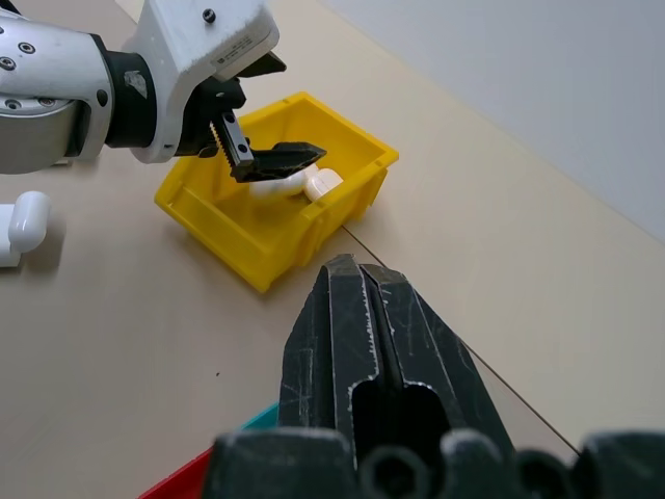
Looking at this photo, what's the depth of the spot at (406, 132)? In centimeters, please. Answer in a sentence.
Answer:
The spot at (406, 132) is at a depth of 55.9 cm.
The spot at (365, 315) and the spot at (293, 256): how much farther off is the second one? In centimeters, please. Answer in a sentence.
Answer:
The front-to-back separation from the spot at (365, 315) back to the spot at (293, 256) is 24.4 cm.
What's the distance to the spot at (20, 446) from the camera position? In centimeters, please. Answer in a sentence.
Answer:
The z-distance from the camera to the spot at (20, 446) is 21.7 cm.
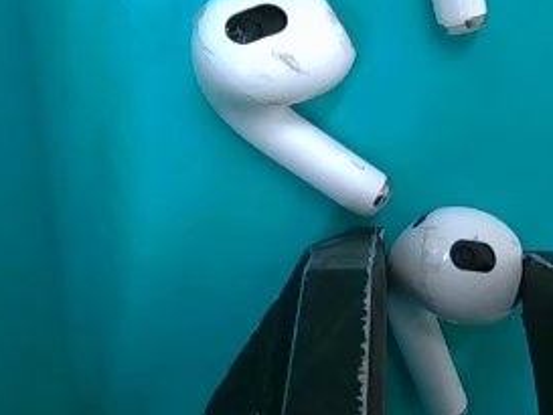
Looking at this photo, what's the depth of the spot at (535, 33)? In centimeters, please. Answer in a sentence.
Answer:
The spot at (535, 33) is at a depth of 10.1 cm.
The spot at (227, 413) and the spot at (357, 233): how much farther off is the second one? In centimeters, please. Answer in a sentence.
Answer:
The front-to-back separation from the spot at (227, 413) back to the spot at (357, 233) is 2.8 cm.
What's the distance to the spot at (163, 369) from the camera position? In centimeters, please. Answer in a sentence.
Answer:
The z-distance from the camera to the spot at (163, 369) is 10.7 cm.
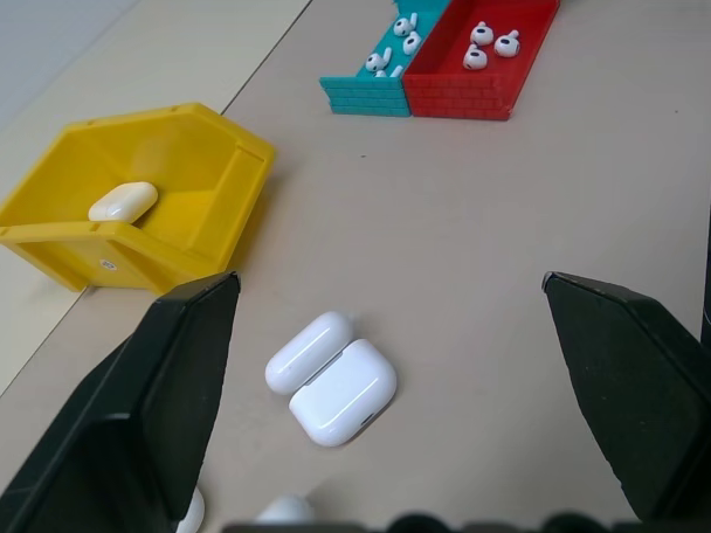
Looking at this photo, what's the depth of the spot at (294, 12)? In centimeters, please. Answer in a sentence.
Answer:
The spot at (294, 12) is at a depth of 51.6 cm.
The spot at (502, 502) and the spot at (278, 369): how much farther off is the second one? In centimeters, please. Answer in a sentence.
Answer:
The front-to-back separation from the spot at (502, 502) back to the spot at (278, 369) is 4.5 cm.
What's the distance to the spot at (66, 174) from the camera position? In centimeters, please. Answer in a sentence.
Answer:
The z-distance from the camera to the spot at (66, 174) is 34.9 cm.
